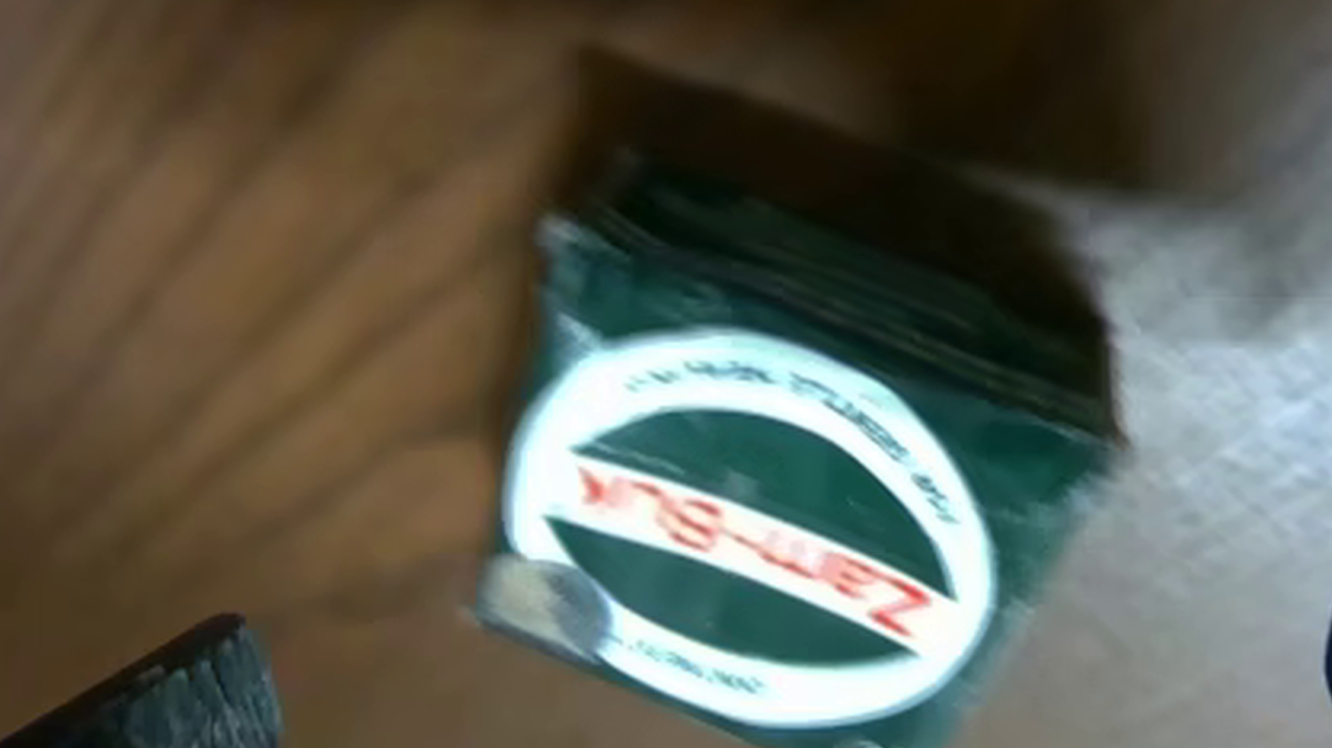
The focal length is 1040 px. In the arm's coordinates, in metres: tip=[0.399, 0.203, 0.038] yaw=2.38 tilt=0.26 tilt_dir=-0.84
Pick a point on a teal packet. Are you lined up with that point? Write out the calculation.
Teal packet: at (816, 439)
Spot straight below the gripper: (827, 536)
Error right in the image: about -0.003 m
Error up in the image: about 0.013 m
Image right, in the arm's axes = (cos(yaw), sin(yaw)) = (cos(2.38), sin(2.38)) = (-0.724, 0.690)
Image up, in the arm's axes = (-sin(yaw), cos(yaw)) = (-0.690, -0.724)
Move = error right * image right + error up * image up = -0.003 * (-0.724, 0.690) + 0.013 * (-0.690, -0.724) = (-0.007, -0.011) m
Target = tip + move = (0.399, 0.203) + (-0.007, -0.011) = (0.392, 0.192) m
Length of the move = sqrt((-0.007)^2 + (-0.011)^2) = 0.013 m
Lined up (within 0.02 m)? 0.013 < 0.02, so yes
